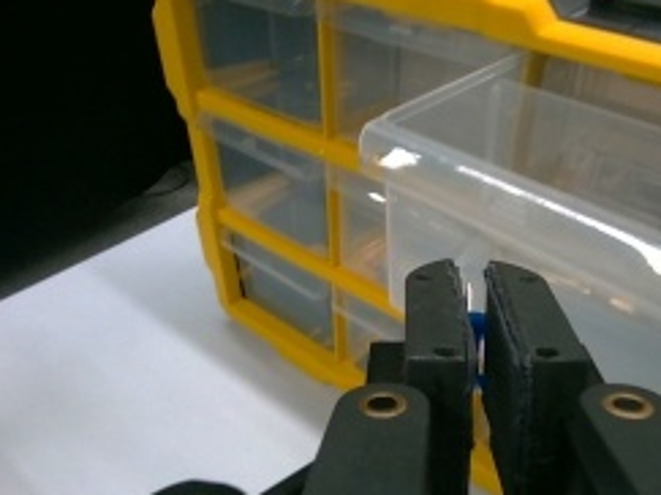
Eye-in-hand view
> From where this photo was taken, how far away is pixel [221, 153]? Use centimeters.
45.1 centimeters
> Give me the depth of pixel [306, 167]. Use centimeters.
37.5 centimeters
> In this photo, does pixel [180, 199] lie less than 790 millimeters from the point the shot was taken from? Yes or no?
no
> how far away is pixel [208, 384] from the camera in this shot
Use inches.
19.4 inches
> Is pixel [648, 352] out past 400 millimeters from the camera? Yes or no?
no
